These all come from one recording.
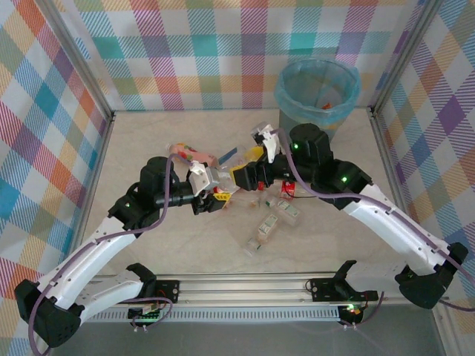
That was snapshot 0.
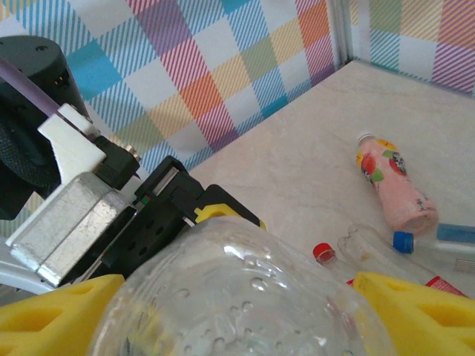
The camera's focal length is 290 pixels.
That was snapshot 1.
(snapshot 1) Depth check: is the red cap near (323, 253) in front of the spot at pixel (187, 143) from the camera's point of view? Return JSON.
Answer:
{"value": true}
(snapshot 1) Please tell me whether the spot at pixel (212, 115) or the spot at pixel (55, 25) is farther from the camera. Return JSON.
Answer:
{"value": "spot at pixel (212, 115)"}
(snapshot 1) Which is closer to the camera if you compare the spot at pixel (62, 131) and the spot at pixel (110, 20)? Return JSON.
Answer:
{"value": "spot at pixel (62, 131)"}
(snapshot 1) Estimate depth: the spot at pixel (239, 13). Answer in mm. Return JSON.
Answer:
{"value_mm": 642}
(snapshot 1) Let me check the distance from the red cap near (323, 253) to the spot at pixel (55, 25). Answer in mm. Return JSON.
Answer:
{"value_mm": 594}
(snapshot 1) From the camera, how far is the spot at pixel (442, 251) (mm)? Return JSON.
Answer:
{"value_mm": 392}
